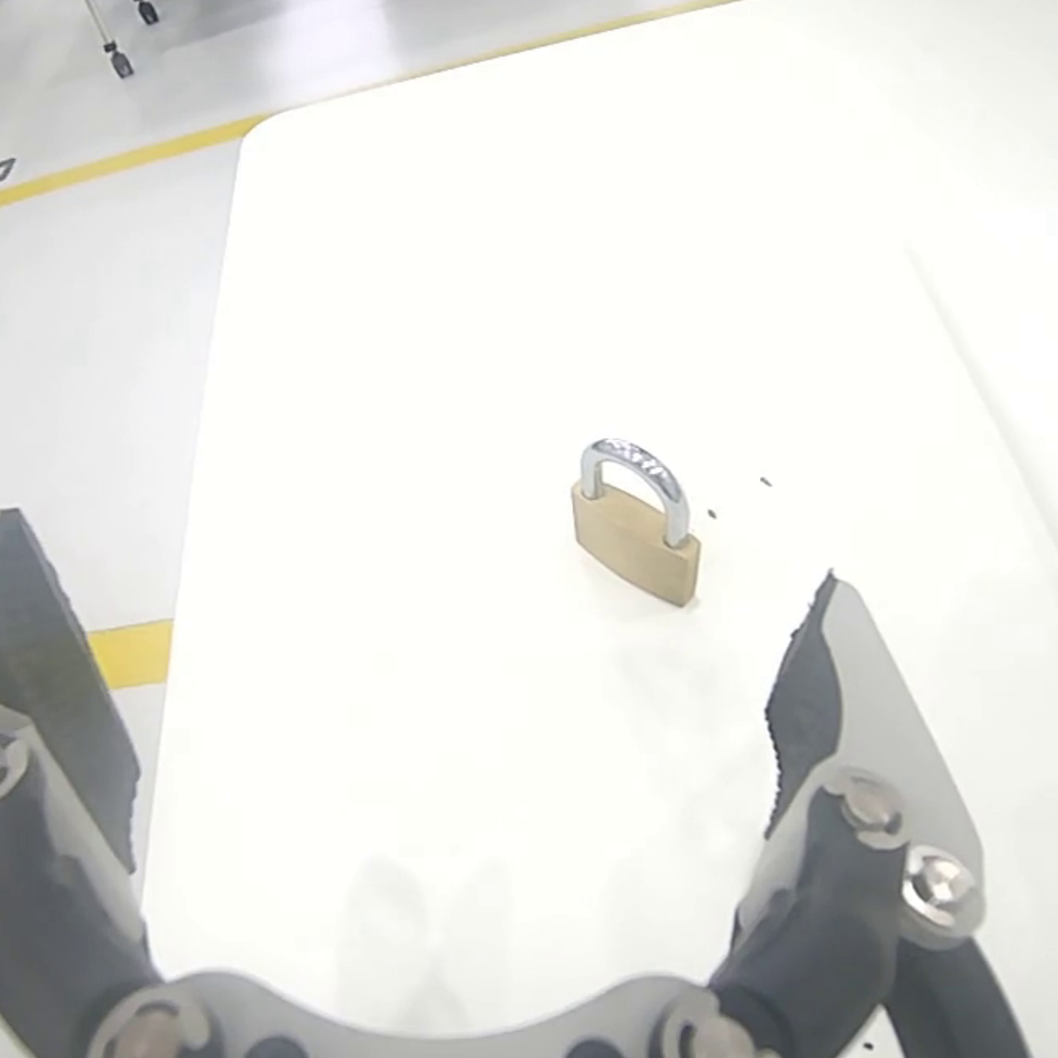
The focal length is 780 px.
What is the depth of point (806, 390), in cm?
29.5
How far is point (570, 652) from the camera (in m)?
0.261
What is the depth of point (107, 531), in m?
1.399
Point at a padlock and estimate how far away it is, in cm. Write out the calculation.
Pixel: (623, 531)
Edges: (580, 476), (698, 559)
Apparent size = √((698 − 580)² + (559 − 476)²) = 144 px
True size ≈ 4.6 cm
Depth = focal length × true size ÷ apparent size = 780 × 4.6 ÷ 144 = 24.9 cm
